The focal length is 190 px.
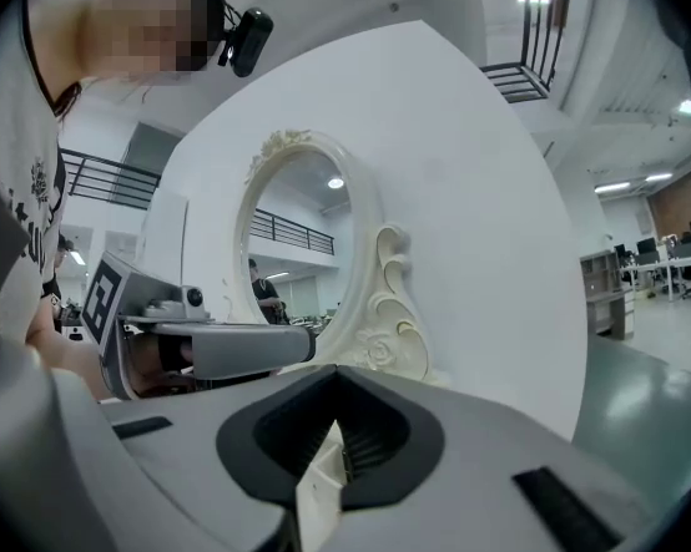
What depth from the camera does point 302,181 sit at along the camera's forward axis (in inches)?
20.16

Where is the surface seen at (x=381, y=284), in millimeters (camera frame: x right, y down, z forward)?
(64, 16, 336)

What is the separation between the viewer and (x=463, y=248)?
0.992 ft

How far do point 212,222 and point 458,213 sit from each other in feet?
3.221

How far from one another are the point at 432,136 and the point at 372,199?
20.6 cm

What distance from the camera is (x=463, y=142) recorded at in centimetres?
30.0

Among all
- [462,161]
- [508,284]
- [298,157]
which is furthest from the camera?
[298,157]

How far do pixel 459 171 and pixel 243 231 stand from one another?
2.104ft

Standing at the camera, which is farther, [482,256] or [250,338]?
[482,256]

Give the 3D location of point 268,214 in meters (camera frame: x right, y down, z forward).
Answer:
(-0.255, -0.203, 0.582)

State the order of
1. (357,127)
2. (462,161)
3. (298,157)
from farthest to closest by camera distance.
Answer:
1. (298,157)
2. (357,127)
3. (462,161)

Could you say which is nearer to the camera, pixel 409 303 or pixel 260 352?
pixel 260 352

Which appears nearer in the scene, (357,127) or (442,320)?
(442,320)

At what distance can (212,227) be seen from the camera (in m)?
0.770

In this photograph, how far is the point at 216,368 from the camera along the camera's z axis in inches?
3.33

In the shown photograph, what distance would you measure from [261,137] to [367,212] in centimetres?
67.3

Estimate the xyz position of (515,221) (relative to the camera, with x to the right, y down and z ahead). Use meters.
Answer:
(0.299, -0.094, 0.258)

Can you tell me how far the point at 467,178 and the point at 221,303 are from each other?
879mm

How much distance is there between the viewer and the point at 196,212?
36.15 inches

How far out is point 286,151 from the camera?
48.3 cm

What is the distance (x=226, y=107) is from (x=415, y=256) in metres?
1.701

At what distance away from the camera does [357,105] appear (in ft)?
1.389

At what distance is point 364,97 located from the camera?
414 millimetres
